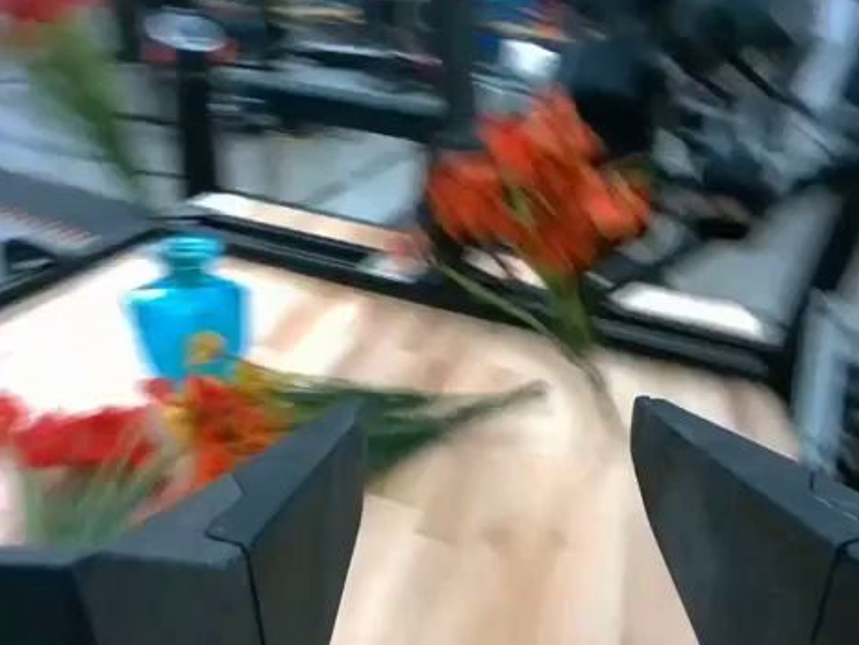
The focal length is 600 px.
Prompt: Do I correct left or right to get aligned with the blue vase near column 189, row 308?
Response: left

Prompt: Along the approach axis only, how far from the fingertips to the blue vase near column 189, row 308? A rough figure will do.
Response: ~12 in

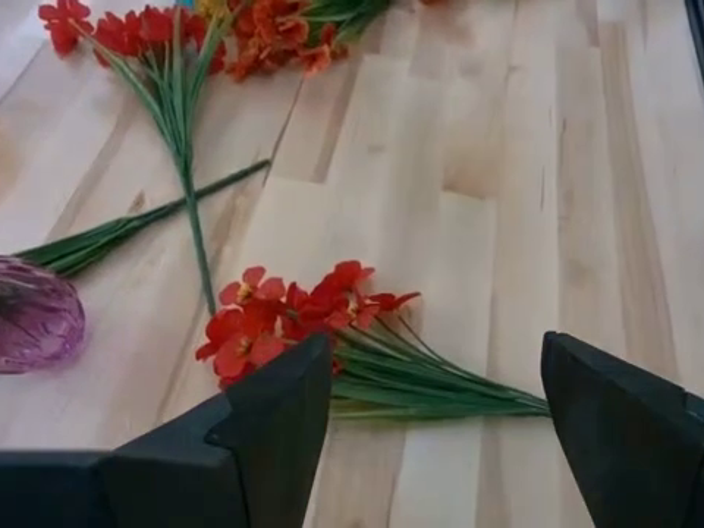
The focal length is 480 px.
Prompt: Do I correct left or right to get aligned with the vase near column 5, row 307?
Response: left

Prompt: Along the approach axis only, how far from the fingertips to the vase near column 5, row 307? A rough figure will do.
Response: ~5 in

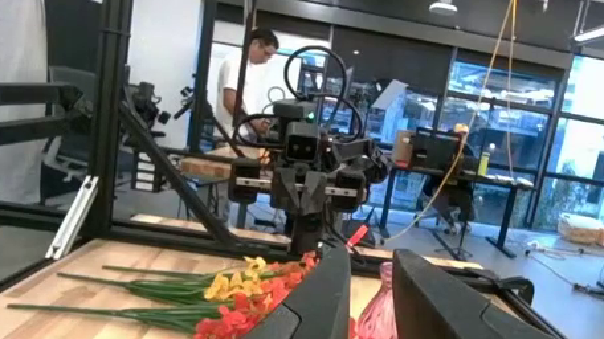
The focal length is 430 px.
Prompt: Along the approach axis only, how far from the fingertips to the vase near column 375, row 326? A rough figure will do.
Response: ~12 in

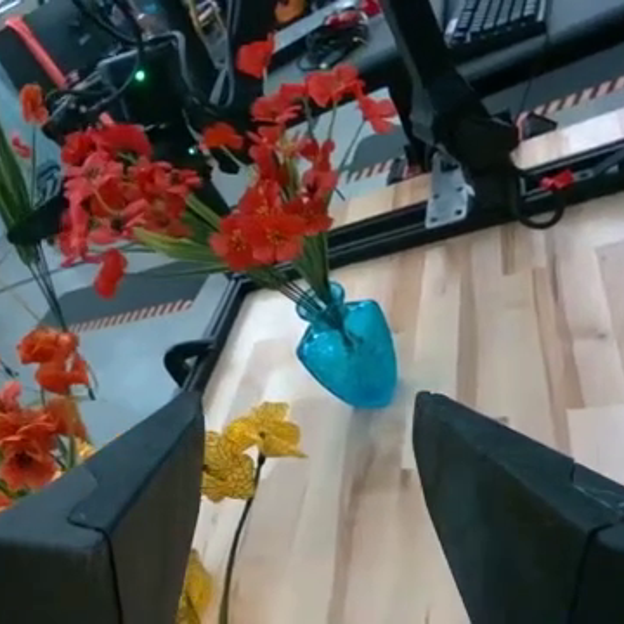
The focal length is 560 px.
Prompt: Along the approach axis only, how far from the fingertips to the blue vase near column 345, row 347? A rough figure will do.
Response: ~14 in

